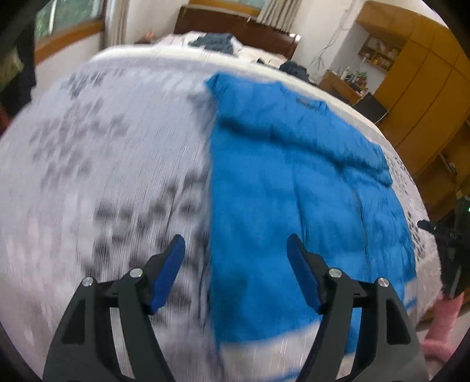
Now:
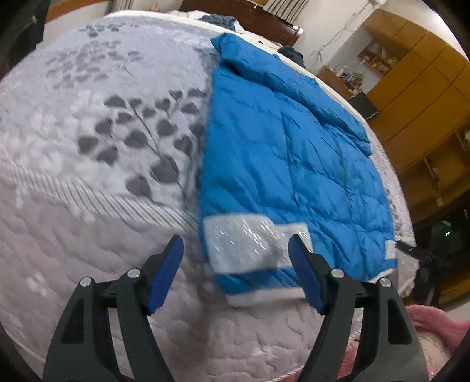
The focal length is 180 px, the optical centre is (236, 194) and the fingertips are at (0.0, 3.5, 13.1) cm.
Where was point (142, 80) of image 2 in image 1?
[130, 169]
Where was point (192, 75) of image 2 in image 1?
[187, 147]
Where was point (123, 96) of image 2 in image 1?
[111, 202]
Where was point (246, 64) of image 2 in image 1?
[247, 119]
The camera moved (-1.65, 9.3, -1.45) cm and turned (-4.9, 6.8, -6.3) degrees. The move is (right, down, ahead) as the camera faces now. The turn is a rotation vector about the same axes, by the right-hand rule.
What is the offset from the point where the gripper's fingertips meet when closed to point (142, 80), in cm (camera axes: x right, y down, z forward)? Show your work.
Same point in image 1: (130, 169)
Lens distortion: too large to triangulate
Depth by eye ≈ 17.9 cm
Right of the camera ≈ -12.6 cm
Down from the camera ≈ -15.1 cm
Offset = (right, down, depth) − fingertips = (-12.6, -15.1, 17.9) − (0.0, 3.5, 13.1) = (-12.6, -18.6, 4.8) cm
Would closing now pinch that exact spot? no
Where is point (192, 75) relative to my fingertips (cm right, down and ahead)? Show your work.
Same point in image 1: (187, 147)
Lens distortion: too large to triangulate
Depth by eye ≈ 22.8 cm
Right of the camera ≈ -6.8 cm
Down from the camera ≈ -18.4 cm
Offset = (right, down, depth) − fingertips = (-6.8, -18.4, 22.8) − (0.0, 3.5, 13.1) = (-6.8, -21.9, 9.7) cm
Would closing now pinch that exact spot? no
